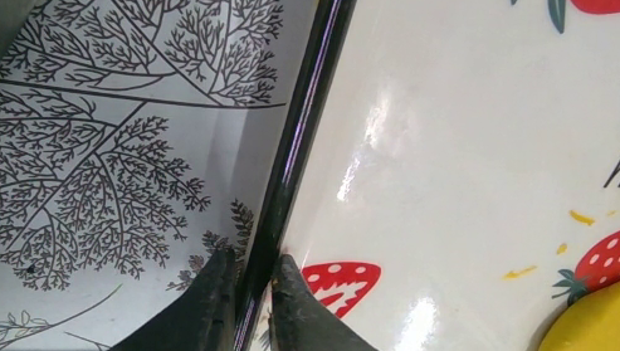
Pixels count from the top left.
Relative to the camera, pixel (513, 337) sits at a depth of 21 cm.
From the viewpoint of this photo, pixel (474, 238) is 18 cm away.
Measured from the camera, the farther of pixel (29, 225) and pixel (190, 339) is pixel (29, 225).
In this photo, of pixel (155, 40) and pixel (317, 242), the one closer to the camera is pixel (155, 40).
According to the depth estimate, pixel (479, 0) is 14 cm from the camera.
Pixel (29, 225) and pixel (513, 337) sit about 18 cm from each other.
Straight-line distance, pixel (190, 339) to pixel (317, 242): 8 cm.
